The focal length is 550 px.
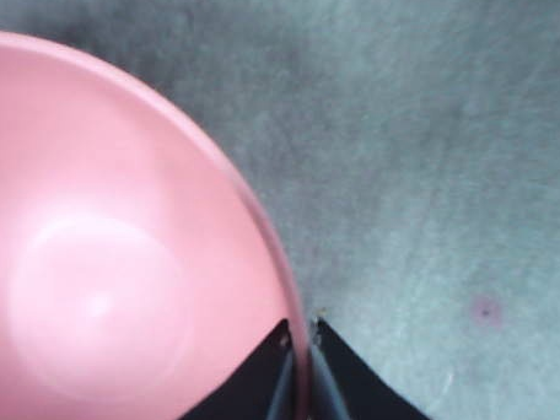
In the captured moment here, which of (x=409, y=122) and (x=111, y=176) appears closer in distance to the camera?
(x=111, y=176)

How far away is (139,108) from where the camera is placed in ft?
0.43

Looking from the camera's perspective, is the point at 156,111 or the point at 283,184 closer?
the point at 156,111

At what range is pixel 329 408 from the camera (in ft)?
0.31

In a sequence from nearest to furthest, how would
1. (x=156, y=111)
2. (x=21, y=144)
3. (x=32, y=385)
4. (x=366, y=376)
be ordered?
(x=366, y=376) → (x=156, y=111) → (x=21, y=144) → (x=32, y=385)

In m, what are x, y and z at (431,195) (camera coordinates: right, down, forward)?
(0.053, -0.005, 0.191)

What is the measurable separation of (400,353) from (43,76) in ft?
0.46

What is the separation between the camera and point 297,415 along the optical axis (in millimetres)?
116

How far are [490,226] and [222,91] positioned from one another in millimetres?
104

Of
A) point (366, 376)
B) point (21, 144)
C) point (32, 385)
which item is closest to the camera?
point (366, 376)

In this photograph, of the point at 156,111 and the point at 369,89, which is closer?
the point at 156,111

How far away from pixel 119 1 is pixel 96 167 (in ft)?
0.22

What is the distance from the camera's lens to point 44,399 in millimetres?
176

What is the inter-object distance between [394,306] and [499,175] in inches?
2.29

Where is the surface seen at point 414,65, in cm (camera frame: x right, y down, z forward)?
(4.6, -4.9, 19.0)

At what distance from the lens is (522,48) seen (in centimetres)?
18.8

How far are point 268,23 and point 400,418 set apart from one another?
5.74 inches

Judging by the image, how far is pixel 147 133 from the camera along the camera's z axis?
145 mm

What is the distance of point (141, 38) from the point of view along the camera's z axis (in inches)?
7.62

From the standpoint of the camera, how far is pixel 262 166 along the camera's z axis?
193 mm

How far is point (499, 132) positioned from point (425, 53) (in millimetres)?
37

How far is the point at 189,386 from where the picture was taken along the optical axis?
0.562ft

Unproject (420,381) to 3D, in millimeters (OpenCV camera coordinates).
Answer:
(50, 61, 193)
